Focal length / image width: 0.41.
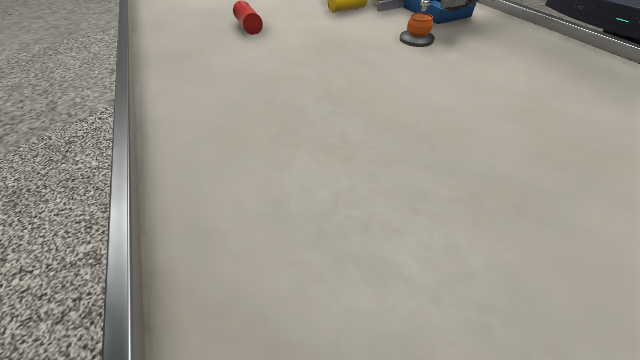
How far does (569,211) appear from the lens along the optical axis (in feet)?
1.34

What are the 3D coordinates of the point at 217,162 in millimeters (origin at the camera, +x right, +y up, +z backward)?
(-183, 31, -487)

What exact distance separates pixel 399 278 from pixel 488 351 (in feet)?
0.37

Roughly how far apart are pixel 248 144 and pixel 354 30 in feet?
1.94

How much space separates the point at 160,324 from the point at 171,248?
0.10 meters

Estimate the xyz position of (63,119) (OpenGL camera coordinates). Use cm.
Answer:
(-183.3, 43.2, -195.1)

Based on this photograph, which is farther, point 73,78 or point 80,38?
point 80,38

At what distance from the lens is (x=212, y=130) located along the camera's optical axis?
547 millimetres

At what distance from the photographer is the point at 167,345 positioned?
0.30 meters

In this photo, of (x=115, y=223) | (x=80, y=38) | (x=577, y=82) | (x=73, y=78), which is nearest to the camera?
(x=115, y=223)

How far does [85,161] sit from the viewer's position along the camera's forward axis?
1.67 meters

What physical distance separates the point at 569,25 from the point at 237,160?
3.359 ft

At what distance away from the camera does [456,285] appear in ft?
1.11

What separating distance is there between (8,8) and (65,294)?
4.70 m

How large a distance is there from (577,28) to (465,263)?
887 millimetres

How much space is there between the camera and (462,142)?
0.51m

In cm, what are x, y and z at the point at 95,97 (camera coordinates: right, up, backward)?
(-175.5, 64.5, -213.4)

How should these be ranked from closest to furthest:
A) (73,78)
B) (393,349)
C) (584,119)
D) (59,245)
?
1. (393,349)
2. (584,119)
3. (59,245)
4. (73,78)

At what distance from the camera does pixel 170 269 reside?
35.9cm

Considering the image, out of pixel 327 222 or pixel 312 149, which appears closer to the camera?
pixel 327 222

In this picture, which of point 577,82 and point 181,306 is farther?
point 577,82

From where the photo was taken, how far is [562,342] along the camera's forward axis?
0.978 ft

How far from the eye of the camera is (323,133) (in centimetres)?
53.6
